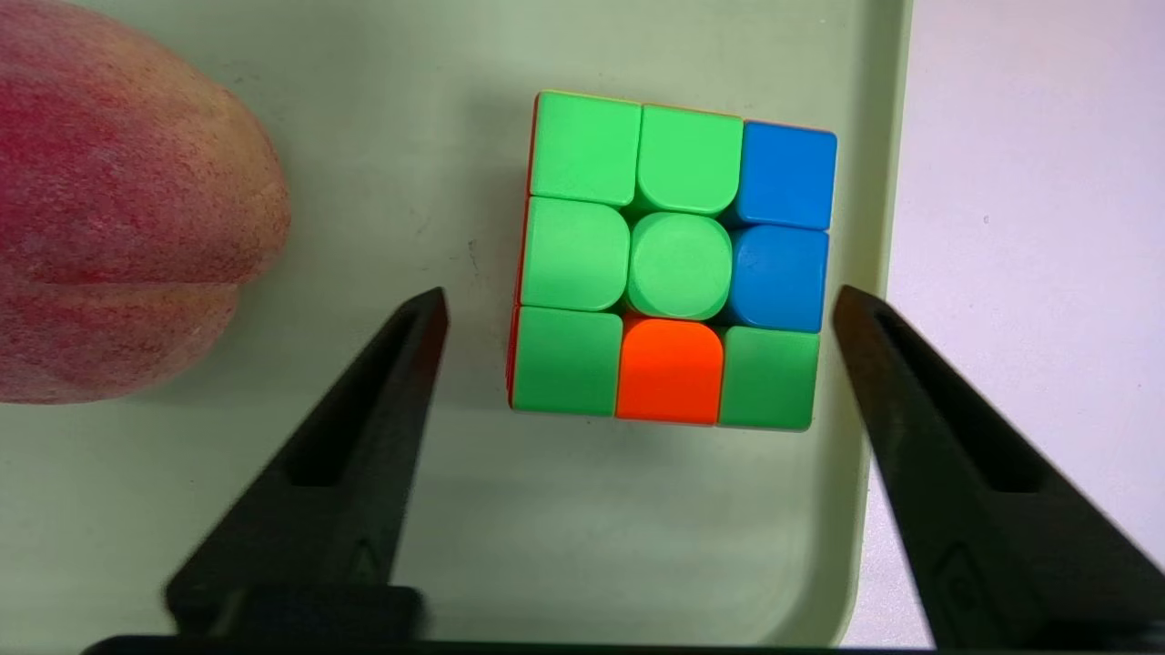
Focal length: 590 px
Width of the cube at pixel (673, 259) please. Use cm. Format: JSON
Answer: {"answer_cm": 1.8}
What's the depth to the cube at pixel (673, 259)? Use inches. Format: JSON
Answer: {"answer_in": 4.1}
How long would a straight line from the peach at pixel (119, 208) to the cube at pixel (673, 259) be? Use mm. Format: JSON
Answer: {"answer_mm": 85}
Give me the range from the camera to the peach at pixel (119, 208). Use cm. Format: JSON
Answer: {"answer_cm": 8.6}
